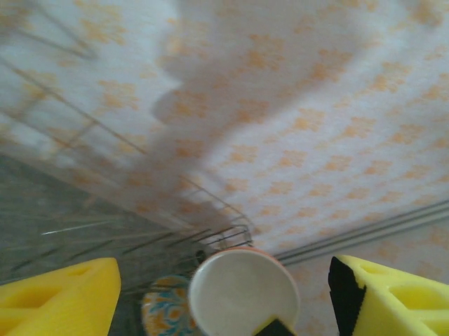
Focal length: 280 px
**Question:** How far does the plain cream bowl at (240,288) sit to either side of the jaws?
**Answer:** It's 2.0 centimetres right.

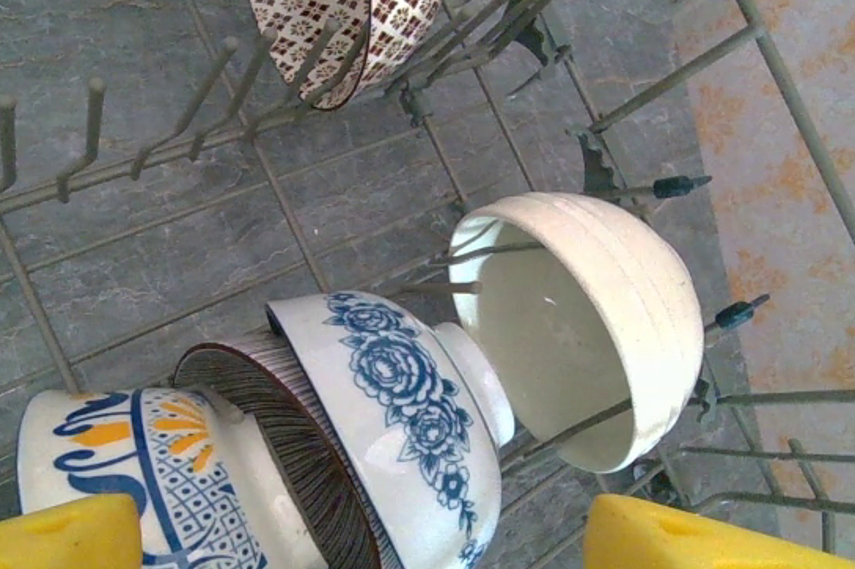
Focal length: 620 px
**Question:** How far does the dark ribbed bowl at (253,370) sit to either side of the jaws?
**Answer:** It's 3.4 centimetres left.

